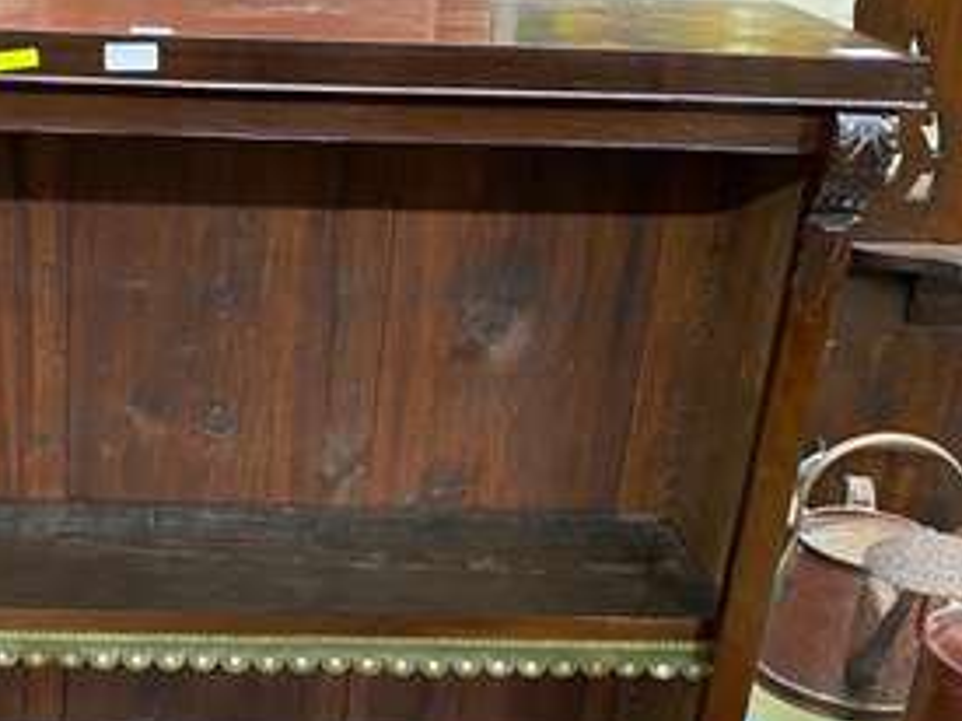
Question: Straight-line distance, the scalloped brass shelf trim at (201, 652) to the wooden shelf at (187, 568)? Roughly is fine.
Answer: 0.1m

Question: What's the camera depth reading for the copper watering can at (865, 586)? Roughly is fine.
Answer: 2.5m

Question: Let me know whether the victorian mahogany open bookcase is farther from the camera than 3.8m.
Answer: No

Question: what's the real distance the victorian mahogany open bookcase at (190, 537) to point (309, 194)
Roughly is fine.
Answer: 0.3m

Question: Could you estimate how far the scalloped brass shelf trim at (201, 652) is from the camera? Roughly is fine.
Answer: 2.2m

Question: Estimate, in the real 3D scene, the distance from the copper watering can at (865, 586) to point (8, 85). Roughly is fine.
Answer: 1.1m

